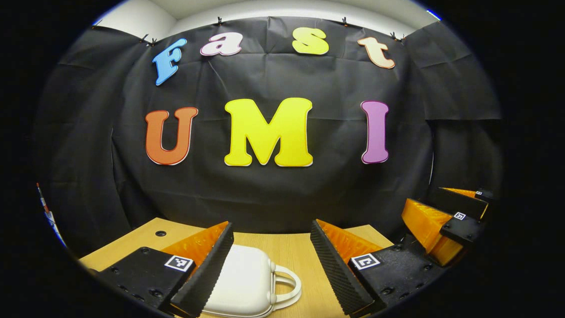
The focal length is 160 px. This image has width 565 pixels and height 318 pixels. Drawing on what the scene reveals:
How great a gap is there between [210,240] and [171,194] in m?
0.64

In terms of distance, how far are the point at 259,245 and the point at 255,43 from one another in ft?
3.23

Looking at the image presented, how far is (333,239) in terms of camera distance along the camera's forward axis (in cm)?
9.9

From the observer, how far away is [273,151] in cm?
58.3

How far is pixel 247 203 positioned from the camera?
1.926 ft

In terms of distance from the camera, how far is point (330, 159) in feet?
1.96

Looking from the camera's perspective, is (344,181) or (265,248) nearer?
(265,248)

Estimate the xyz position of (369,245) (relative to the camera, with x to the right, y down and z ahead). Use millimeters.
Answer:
(60, 66, 81)

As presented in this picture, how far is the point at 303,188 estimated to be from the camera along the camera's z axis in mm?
595

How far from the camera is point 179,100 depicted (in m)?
0.56

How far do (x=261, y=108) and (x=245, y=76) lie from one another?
0.592 ft

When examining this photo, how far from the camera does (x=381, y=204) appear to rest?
0.65 m

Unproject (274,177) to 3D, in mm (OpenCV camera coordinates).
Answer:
(-28, 75, 584)

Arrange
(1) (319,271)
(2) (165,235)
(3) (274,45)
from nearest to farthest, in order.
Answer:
(1) (319,271), (2) (165,235), (3) (274,45)

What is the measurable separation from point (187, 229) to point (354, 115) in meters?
0.91

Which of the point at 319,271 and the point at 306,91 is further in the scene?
the point at 306,91

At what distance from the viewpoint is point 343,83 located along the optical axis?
592 mm

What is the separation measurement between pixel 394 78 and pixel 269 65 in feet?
2.19

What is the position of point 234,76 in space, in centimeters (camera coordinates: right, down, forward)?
(-19.5, -38.7, 55.8)

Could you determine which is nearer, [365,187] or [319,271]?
[319,271]

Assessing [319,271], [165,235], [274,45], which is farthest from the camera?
[274,45]

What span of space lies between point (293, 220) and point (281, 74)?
677 mm

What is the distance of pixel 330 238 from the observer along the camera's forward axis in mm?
101
